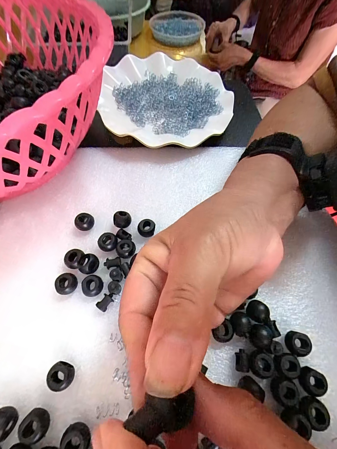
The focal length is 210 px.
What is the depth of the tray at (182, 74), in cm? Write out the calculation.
Edge pixels: (98, 99), (234, 99)
Physical size ≈ 18.5 cm
Size in pixels = 234 - 98 = 136 px
Depth = focal length · physical size / size in pixels = 210 · 18.5 / 136 = 28.6 cm
